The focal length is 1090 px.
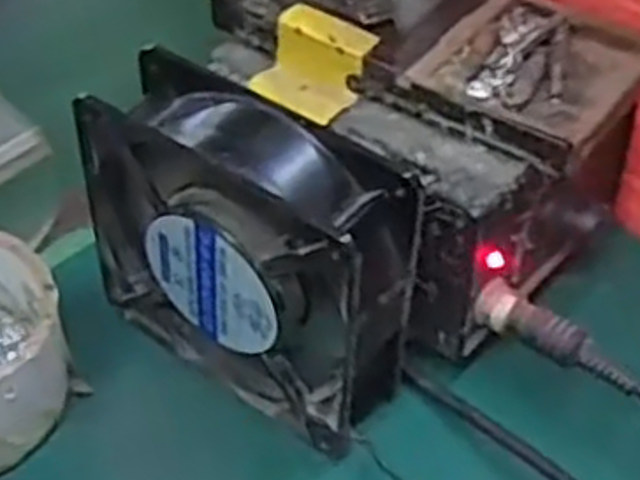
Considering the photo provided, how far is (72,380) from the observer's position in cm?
42.5

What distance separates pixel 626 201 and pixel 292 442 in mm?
182

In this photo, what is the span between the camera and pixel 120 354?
43.7cm

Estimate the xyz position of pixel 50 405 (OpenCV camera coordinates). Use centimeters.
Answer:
(-10.1, 6.2, 40.2)

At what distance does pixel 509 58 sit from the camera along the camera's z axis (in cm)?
40.9

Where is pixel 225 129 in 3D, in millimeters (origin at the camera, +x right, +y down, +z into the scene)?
(-31, -36, 355)

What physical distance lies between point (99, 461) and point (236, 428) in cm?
5.3

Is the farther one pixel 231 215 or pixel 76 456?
pixel 76 456

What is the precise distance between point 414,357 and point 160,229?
11.9cm

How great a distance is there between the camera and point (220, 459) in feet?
1.337

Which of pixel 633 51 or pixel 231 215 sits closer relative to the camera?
pixel 231 215

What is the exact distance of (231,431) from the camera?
41.6 cm

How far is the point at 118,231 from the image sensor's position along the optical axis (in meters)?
0.424

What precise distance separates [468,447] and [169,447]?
0.113 m

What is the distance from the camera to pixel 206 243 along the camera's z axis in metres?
0.373

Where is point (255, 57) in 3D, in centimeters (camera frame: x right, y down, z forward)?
(-2.6, -7.3, 43.1)

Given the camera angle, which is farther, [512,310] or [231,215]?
[512,310]

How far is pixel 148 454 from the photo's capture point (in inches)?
16.05

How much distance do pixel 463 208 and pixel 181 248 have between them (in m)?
0.099

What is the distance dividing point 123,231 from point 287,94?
0.084 meters

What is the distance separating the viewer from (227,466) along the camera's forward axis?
0.406 meters
